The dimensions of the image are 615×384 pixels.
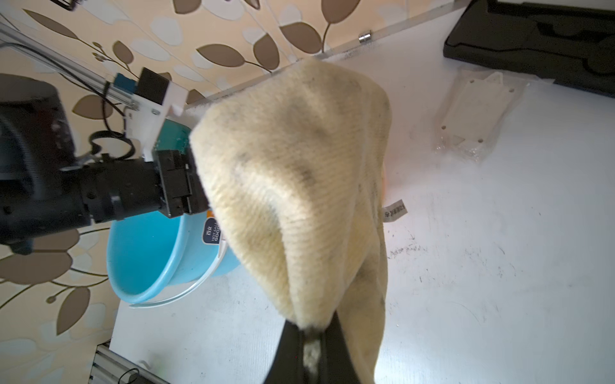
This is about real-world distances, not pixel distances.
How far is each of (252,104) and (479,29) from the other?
438 mm

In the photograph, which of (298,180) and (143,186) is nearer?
(298,180)

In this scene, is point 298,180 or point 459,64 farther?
point 459,64

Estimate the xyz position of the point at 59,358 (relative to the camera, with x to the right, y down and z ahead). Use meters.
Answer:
(-0.684, 0.430, 0.589)

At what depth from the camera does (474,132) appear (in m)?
0.291

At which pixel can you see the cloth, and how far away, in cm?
(299,183), 6.6 cm

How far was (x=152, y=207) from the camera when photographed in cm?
24.2

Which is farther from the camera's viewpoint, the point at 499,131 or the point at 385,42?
the point at 385,42

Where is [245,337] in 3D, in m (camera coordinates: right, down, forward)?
(-0.128, 0.274, 0.427)

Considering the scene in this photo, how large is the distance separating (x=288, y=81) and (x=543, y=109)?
15.88 inches

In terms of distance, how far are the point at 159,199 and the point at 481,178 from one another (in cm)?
42.3

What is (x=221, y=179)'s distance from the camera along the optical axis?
2.71 inches

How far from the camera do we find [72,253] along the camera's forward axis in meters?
0.612

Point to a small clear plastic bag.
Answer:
[472, 116]

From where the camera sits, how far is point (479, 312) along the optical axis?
280 millimetres

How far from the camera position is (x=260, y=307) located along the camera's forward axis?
0.427 metres

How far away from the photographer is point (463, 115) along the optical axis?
302mm

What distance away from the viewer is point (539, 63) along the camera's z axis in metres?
0.290

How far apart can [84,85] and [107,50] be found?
21.2 cm
